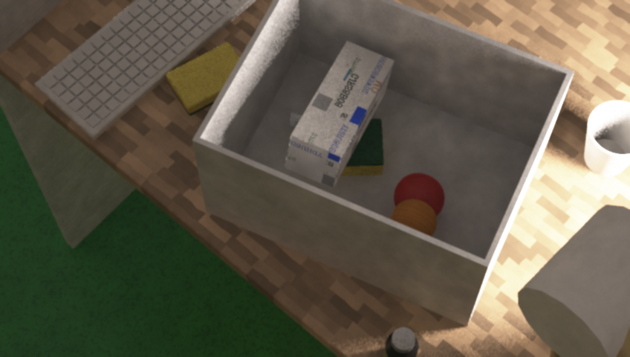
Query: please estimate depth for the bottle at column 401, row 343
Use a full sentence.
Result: From where the picture was taken, the bottle at column 401, row 343 is about 5.0 feet away.
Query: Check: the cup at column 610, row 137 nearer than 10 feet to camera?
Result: Yes
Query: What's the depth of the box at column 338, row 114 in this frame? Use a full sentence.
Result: Measured from the camera, the box at column 338, row 114 is 5.3 feet away.
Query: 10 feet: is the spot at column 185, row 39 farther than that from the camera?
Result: No
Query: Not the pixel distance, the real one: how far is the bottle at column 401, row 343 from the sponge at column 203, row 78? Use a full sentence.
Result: The actual distance between the bottle at column 401, row 343 and the sponge at column 203, row 78 is close to 1.7 feet.
